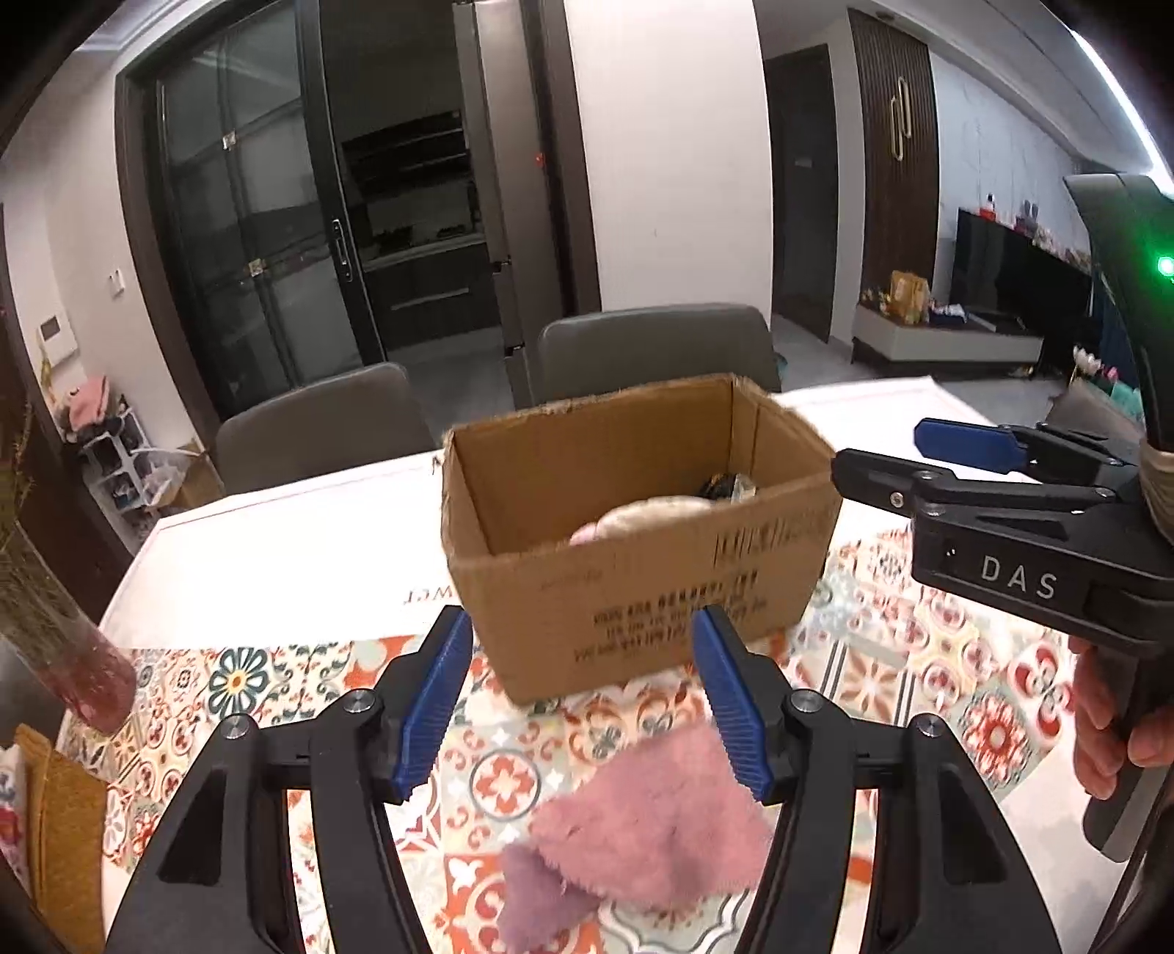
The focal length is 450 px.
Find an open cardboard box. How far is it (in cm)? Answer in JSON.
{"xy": [646, 588], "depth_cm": 23.9}
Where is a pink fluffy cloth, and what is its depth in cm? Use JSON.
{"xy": [646, 828], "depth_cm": 19.7}
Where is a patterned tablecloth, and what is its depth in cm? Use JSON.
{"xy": [916, 645], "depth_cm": 28.2}
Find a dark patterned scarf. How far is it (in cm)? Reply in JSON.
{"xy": [726, 486], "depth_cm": 32.7}
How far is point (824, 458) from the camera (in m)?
0.250
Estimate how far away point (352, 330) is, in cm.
128.5
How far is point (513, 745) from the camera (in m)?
0.277
